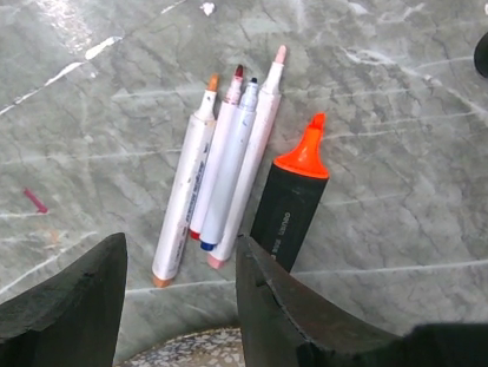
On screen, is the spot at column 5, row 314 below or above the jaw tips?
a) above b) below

b)

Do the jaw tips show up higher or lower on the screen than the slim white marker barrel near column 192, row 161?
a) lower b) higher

a)

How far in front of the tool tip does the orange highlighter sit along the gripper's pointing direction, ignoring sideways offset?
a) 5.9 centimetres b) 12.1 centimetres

a)

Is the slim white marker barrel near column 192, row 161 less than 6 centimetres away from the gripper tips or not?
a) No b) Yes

a)

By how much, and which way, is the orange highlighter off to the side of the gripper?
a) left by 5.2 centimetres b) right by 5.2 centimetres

b)

